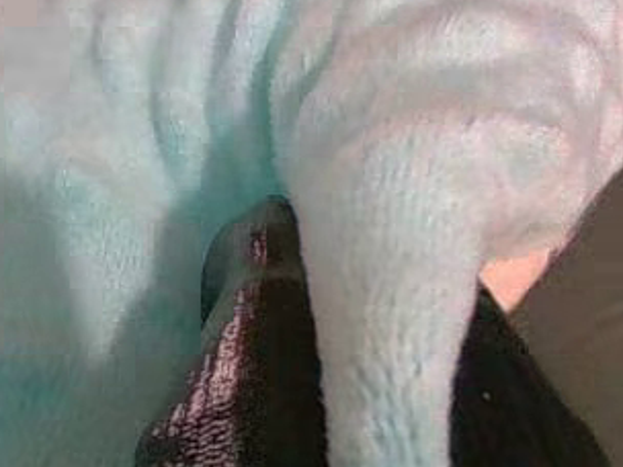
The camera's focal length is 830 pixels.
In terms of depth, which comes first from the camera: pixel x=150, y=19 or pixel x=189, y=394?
pixel x=189, y=394

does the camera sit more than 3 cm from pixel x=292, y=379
yes

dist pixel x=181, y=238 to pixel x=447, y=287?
approx. 5.4 cm

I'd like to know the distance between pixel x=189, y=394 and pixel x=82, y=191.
approx. 5.4 cm

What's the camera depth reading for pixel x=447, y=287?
approx. 6.5 cm

